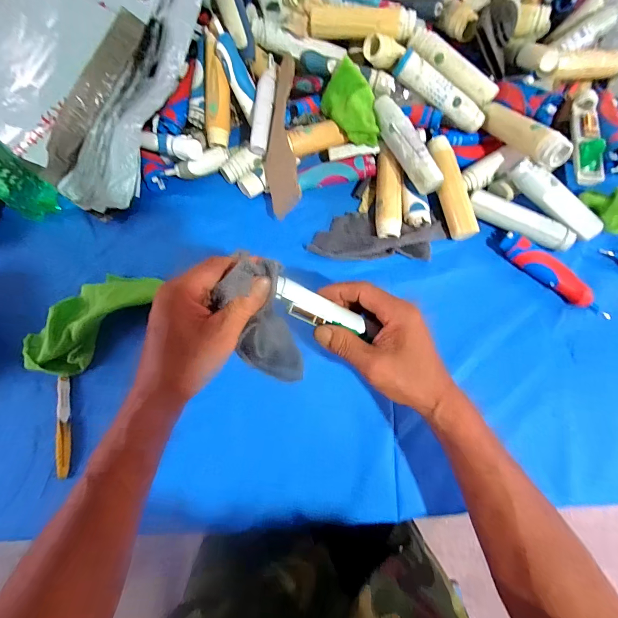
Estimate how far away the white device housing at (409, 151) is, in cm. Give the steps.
Endpoints: (375, 98), (437, 190)
True size ≈ 15.1 cm
Apparent size = √((437 - 375)² + (190 - 98)²) = 111 px
Focal length ≈ 320 px
Distance = focal length × true size / apparent size = 320 × 15.1 / 111 = 43.5 cm
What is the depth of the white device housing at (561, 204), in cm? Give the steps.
Endpoints: (515, 165), (597, 235)
True size ≈ 14.0 cm
Apparent size = √((597 - 515)² + (235 - 165)²) = 108 px
Distance = focal length × true size / apparent size = 320 × 14.0 / 108 = 41.5 cm
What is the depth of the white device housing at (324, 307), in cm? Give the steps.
Endpoints: (276, 288), (364, 333)
True size ≈ 9.2 cm
Apparent size = √((364 - 276)² + (333 - 288)²) = 99 px
Distance = focal length × true size / apparent size = 320 × 9.2 / 99 = 29.7 cm
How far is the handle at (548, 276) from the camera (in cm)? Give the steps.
Endpoints: (499, 241), (599, 310)
True size ≈ 15.5 cm
Apparent size = √((599 - 499)² + (310 - 241)²) = 121 px
Distance = focal length × true size / apparent size = 320 × 15.5 / 121 = 41.0 cm
